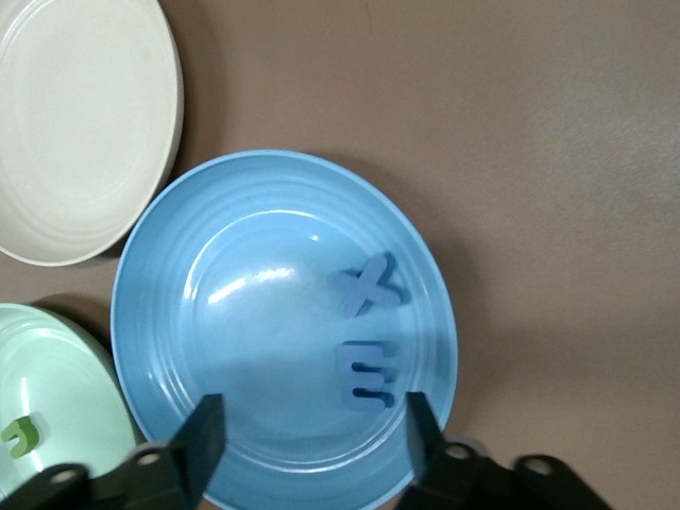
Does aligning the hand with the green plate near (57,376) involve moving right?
No
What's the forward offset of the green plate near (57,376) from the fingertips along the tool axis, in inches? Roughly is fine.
5 inches
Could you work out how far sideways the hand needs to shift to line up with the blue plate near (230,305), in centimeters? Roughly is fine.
Left 5 centimeters
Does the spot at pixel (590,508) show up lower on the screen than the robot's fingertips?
Yes
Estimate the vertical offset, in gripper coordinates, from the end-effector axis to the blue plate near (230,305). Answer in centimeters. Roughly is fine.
Up 2 centimeters
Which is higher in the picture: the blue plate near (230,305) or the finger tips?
The blue plate near (230,305)
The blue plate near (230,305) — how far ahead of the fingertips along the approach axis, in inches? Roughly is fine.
3 inches
